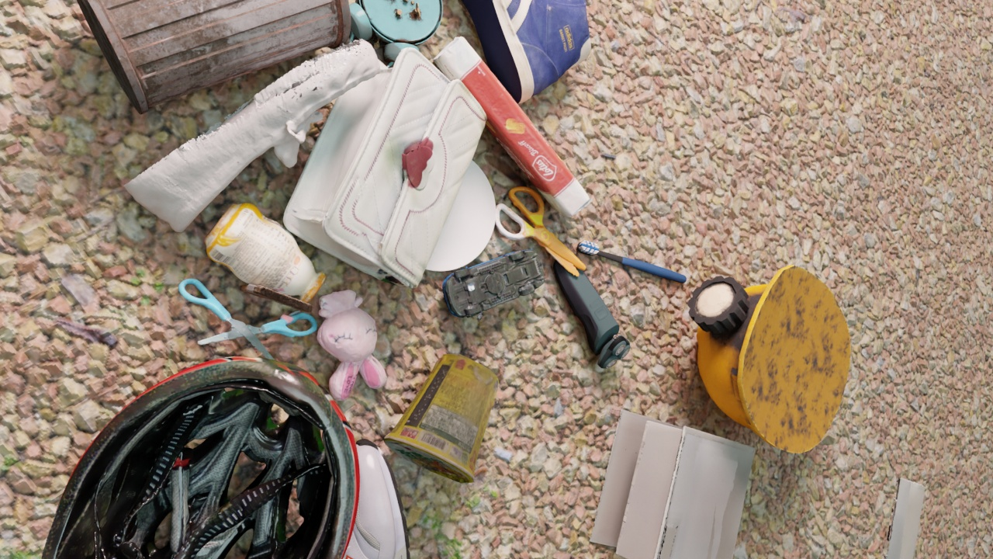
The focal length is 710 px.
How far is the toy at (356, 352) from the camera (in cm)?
70.6
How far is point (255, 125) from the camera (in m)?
0.59
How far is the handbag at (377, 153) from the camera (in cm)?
68.7
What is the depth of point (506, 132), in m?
0.76
